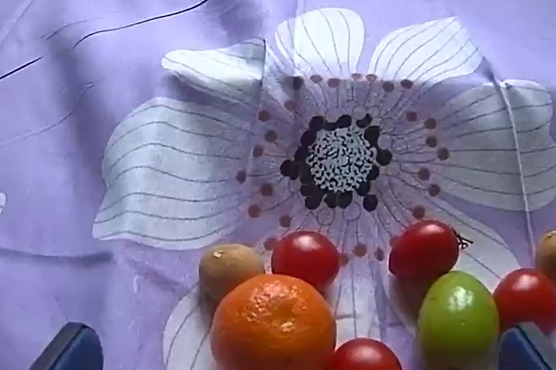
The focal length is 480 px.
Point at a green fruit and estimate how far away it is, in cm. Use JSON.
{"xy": [457, 320], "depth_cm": 16.4}
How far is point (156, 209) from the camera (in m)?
0.198
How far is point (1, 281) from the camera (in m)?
0.190
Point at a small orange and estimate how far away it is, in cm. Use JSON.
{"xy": [272, 337], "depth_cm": 15.1}
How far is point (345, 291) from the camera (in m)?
0.203
